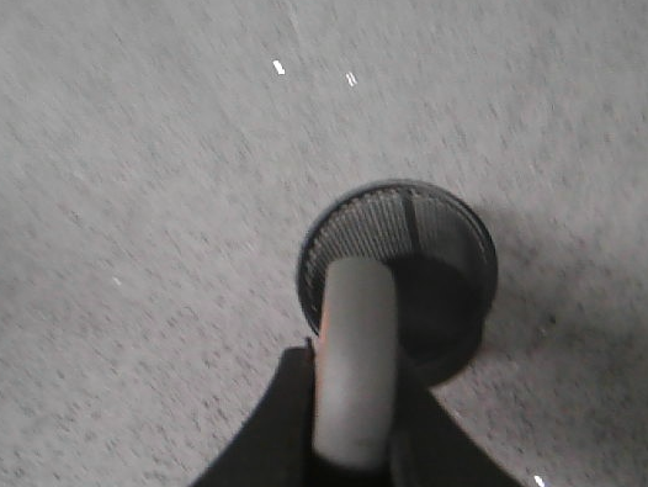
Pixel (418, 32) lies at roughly 0.43 m from the camera.
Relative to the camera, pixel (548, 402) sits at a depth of 0.32 m.
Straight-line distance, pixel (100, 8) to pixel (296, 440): 0.51 m.
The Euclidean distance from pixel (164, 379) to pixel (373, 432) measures 0.31 m.
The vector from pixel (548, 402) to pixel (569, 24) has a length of 0.25 m.
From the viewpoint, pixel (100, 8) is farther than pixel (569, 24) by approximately 0.10 m.
